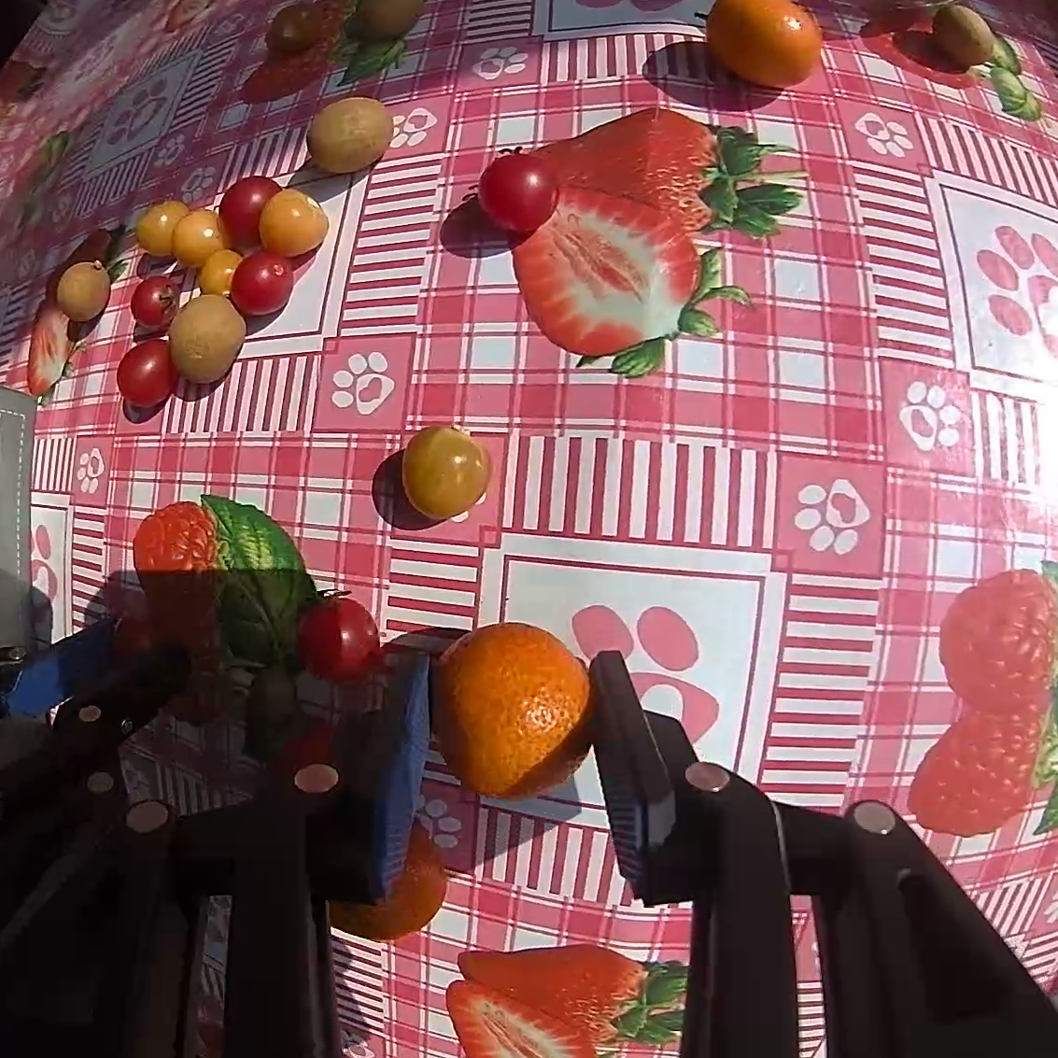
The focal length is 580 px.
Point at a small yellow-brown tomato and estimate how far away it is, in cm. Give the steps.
Position in the image: (446, 467)
Edge pixels: (446, 425), (446, 518)
Size in the image = 518 - 425 = 93 px
Real size ≈ 2.2 cm
Distance from the camera = focal length * real size / size in the image = 580 * 2.2 / 93 = 13.7 cm
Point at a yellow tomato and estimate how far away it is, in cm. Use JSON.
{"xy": [290, 227], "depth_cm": 14.8}
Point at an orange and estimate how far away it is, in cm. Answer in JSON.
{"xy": [509, 686], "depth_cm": 10.1}
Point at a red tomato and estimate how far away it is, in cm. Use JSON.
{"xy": [519, 189], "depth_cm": 13.0}
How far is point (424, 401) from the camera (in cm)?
15.2
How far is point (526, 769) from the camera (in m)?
0.10
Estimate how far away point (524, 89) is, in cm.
15.0
